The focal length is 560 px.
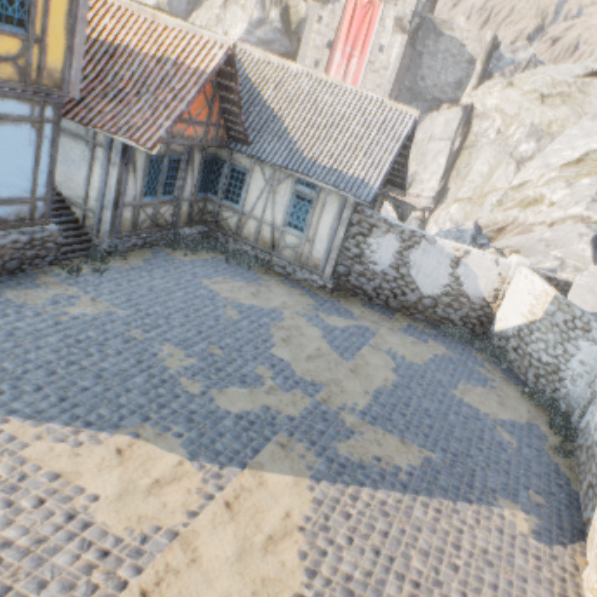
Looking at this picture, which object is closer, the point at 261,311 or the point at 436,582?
the point at 436,582

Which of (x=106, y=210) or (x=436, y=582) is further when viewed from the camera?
(x=106, y=210)

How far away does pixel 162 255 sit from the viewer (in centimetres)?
1815

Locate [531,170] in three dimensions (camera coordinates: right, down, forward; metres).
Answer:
(15.81, -8.62, 36.13)

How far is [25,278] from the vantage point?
1429 cm

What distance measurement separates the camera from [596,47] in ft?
233

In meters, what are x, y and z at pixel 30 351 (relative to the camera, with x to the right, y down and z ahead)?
(-4.93, 1.06, 11.52)

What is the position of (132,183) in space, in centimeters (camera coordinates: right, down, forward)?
(-443, -314, 1693)

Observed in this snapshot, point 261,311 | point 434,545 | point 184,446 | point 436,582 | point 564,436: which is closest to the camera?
point 436,582

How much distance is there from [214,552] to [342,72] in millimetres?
48865

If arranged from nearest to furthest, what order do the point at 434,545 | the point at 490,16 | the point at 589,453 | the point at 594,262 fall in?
the point at 434,545, the point at 589,453, the point at 594,262, the point at 490,16

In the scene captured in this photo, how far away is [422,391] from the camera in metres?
14.3

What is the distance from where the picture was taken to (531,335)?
17.1 meters

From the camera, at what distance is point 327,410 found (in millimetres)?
12222

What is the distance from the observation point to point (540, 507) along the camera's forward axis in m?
10.7

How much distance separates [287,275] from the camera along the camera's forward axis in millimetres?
19836

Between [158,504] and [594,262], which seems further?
[594,262]

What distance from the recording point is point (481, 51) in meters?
48.0

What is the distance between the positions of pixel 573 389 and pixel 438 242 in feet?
22.0

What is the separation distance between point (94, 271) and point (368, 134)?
951 centimetres

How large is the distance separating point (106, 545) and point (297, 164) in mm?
13675

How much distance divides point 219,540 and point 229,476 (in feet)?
4.73

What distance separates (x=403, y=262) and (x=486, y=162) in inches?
1038
